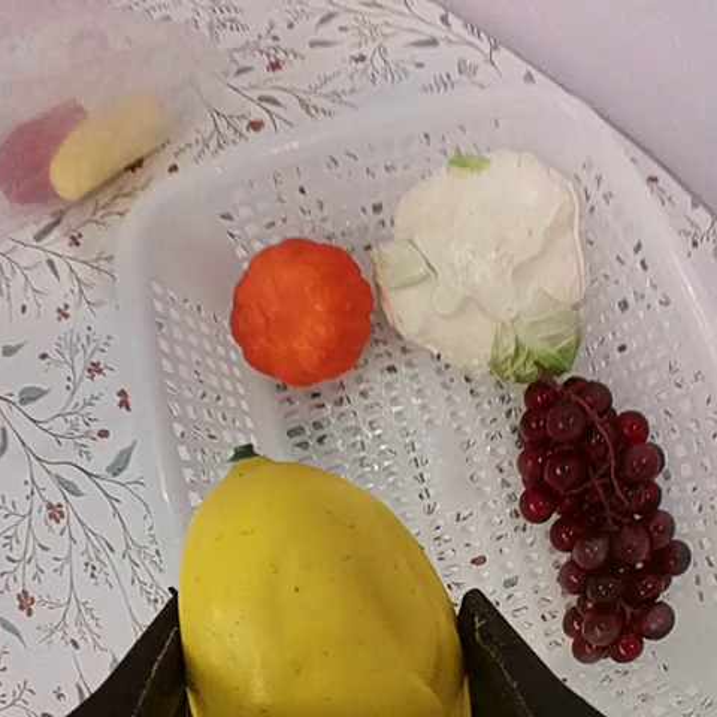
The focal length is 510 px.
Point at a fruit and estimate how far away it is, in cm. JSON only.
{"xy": [300, 321], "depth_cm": 25.3}
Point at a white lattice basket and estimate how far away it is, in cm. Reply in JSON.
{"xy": [417, 429], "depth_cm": 29.5}
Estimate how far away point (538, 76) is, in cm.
36.7
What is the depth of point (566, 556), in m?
0.260
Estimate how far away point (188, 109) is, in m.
0.386
